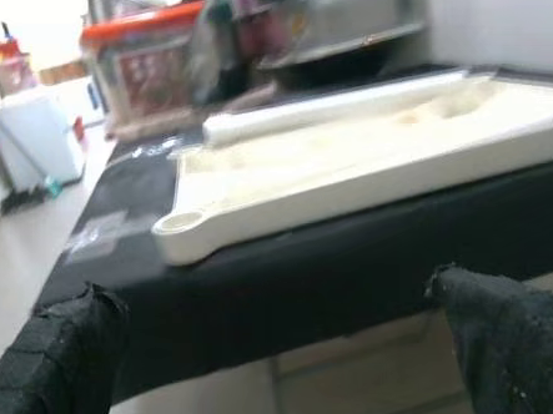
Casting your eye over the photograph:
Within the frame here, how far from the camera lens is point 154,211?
71.2cm

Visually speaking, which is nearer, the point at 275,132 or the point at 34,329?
the point at 34,329

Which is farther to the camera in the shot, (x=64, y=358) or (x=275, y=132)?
(x=275, y=132)

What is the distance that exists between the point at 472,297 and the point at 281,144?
0.69 meters

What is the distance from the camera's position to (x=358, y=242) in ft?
1.69

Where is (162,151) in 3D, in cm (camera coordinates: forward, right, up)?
(104.7, -23.8, 11.4)

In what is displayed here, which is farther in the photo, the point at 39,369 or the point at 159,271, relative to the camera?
the point at 159,271

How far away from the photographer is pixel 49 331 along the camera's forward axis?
77 mm

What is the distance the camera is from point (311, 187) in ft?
1.75

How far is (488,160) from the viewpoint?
0.55 m

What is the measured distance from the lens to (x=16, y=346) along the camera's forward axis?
74 millimetres

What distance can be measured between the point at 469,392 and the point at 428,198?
469 mm

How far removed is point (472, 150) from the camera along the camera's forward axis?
1.779ft

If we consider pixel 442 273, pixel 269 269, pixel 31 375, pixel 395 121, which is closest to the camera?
pixel 31 375

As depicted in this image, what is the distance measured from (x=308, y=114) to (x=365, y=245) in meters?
0.35

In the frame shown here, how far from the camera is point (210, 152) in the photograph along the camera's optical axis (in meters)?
0.82

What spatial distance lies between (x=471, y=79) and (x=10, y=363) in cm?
85.0

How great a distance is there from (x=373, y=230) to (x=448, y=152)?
116 millimetres

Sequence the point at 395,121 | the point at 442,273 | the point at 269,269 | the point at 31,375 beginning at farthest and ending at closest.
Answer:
the point at 395,121 → the point at 269,269 → the point at 442,273 → the point at 31,375

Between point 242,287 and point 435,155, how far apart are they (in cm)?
24.4

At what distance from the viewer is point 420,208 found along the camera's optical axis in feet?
1.74

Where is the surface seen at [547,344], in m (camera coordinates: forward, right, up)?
(0.072, 0.038, -0.020)

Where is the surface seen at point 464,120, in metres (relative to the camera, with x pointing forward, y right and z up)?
(0.773, 0.278, 0.128)
